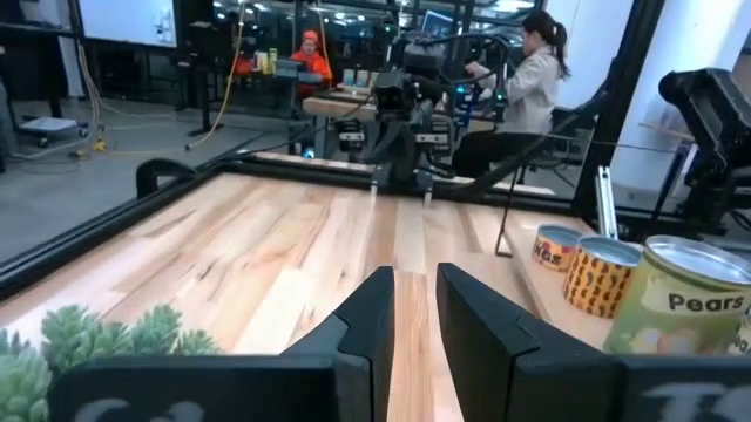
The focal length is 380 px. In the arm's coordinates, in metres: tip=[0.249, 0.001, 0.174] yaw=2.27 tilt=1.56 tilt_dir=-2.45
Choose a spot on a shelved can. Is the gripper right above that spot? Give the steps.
Shelved can: pixel (687, 300)
Going straight down, the gripper lands: below the picture
Offset right in the picture ≈ 0.206 m
Offset up in the picture ≈ 0.121 m
Picture right, in the arm's axes = (cos(yaw), sin(yaw)) = (cos(2.27), sin(2.27)) = (-0.644, 0.765)
Picture up, in the arm's axes = (-sin(yaw), cos(yaw)) = (-0.765, -0.644)
Move = offset right × picture right + offset up × picture up = 0.206 × (-0.644, 0.765) + 0.121 × (-0.765, -0.644) = (-0.225, 0.080) m
Goal = tip + move = (0.249, 0.001) + (-0.225, 0.080) = (0.024, 0.081) m
Length of the move = √((-0.225)² + 0.080²) = 0.239 m
Lined up (within 0.02 m)? 0.239 ≥ 0.02, so no
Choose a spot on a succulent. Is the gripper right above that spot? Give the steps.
Succulent: pixel (25, 371)
Going straight down, the gripper lands: below the picture
Offset right in the picture ≈ -0.124 m
Offset up in the picture ≈ 0.005 m
Picture right, in the arm's axes = (cos(yaw), sin(yaw)) = (cos(2.27), sin(2.27)) = (-0.644, 0.765)
Picture up, in the arm's axes = (-sin(yaw), cos(yaw)) = (-0.765, -0.644)
Move = offset right × picture right + offset up × picture up = -0.124 × (-0.644, 0.765) + 0.005 × (-0.765, -0.644) = (0.076, -0.098) m
Goal = tip + move = (0.249, 0.001) + (0.076, -0.098) = (0.325, -0.097) m
Length of the move = √(0.076² + (-0.098)²) = 0.124 m
Lined up (within 0.02 m)? 0.124 ≥ 0.02, so no
